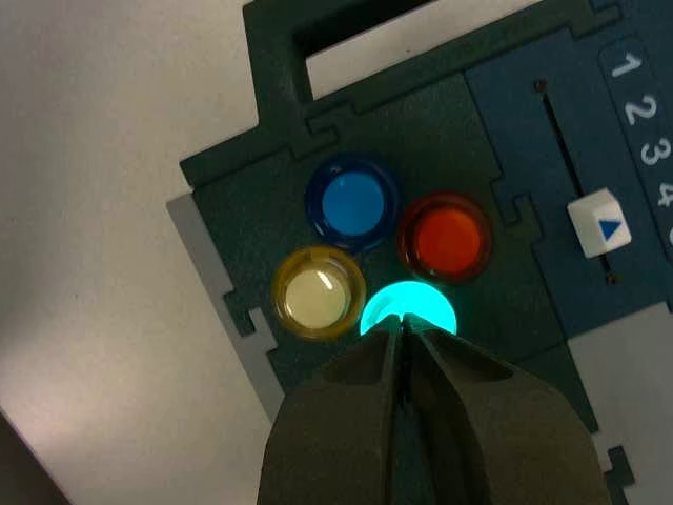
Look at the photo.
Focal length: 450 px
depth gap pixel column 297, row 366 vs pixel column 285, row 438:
3.5 in
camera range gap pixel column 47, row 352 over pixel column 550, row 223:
4.9 in
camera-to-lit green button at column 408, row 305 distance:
5.8 in
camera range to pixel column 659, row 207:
5.5 in
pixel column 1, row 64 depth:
9.8 in
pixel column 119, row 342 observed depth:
10.4 in
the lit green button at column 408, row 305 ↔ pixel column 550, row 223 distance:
2.2 in
